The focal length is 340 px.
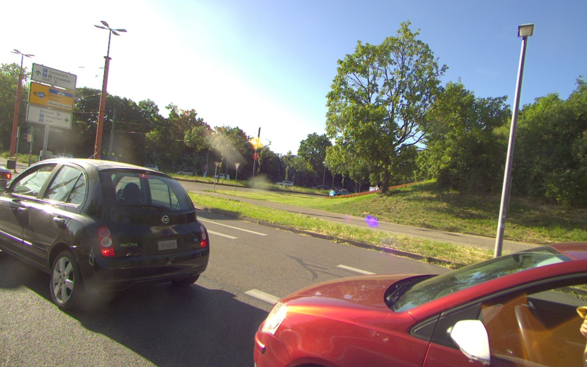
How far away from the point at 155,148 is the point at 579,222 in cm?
7211

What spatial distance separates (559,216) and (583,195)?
1.73m

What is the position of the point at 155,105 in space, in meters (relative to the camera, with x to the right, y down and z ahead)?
(-29.93, -16.27, 74.49)

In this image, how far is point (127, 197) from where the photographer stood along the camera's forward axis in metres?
4.66

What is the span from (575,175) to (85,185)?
20.8m

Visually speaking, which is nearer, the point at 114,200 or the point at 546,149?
the point at 114,200

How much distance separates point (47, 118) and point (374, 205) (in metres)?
20.6

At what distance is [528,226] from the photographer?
1527 cm

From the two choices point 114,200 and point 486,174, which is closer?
point 114,200

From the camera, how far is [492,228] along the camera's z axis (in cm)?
1545

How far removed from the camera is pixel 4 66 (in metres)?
70.8

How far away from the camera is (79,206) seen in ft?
11.6

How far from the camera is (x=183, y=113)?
78066 mm

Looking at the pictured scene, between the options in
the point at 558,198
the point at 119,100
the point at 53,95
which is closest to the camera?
the point at 558,198

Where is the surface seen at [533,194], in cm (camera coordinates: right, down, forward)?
(1265, 58, 1756)

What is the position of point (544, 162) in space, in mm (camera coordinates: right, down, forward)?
(13148, -1047, 17524)

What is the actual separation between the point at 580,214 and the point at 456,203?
5516mm

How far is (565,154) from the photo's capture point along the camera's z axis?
57.9ft

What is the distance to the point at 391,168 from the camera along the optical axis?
20532 millimetres

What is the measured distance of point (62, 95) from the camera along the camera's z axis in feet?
68.4

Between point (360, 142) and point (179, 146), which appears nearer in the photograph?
point (360, 142)

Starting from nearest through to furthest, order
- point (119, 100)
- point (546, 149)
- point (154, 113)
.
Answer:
point (546, 149) → point (119, 100) → point (154, 113)

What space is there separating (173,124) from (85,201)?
7481 cm
